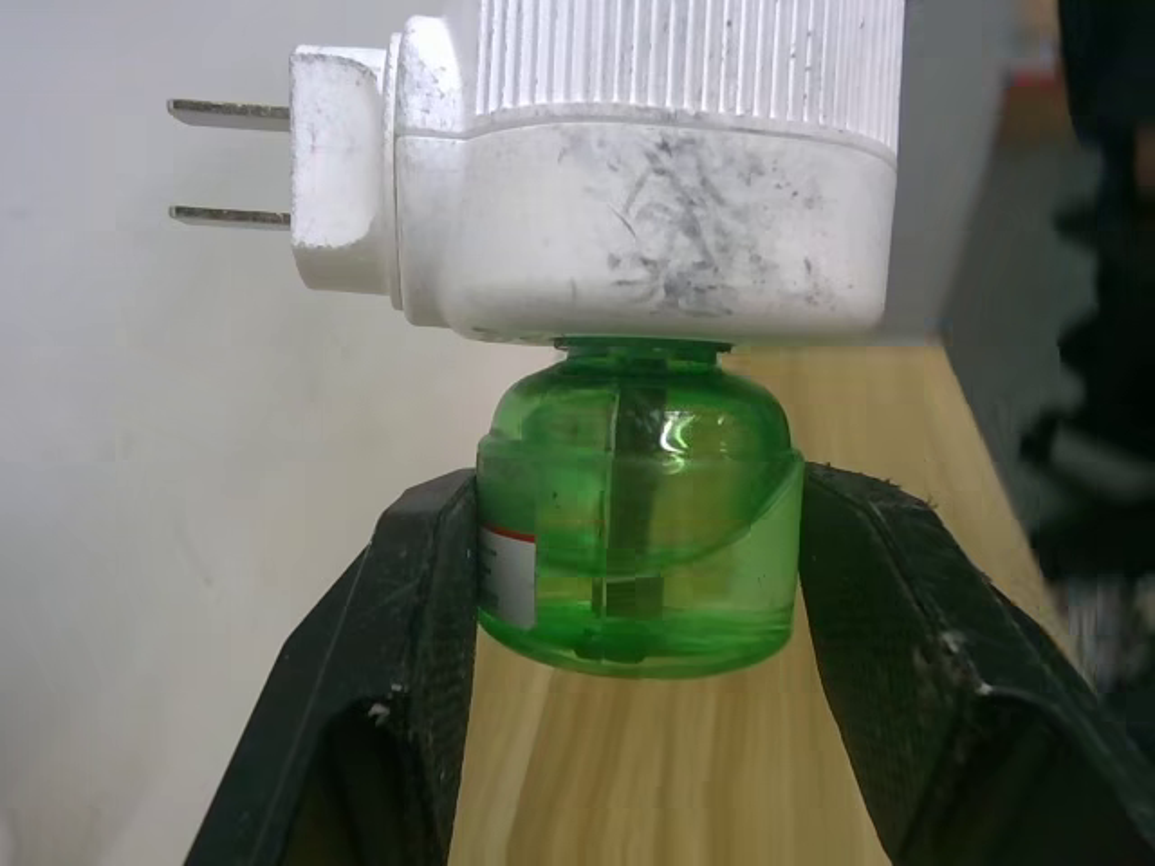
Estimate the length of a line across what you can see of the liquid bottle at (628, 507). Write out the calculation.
Physical size ≈ 4.0 cm
Opposite edges: (477, 500), (799, 515)
Apparent size = sqrt((799 - 477)^2 + (515 - 500)^2) = 322 px
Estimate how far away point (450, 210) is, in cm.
7.0
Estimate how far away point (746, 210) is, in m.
0.065
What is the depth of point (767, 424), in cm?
8.5
